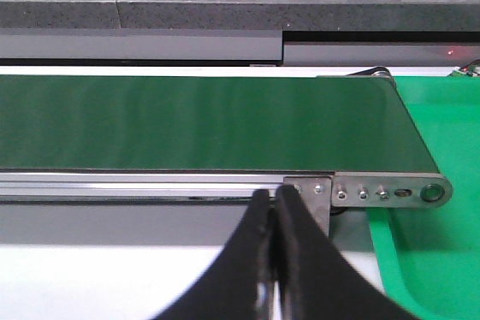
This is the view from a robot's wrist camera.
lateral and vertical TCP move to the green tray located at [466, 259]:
0.139 meters to the right, then 0.140 meters down
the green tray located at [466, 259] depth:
0.305 meters
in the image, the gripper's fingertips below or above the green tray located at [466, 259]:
above
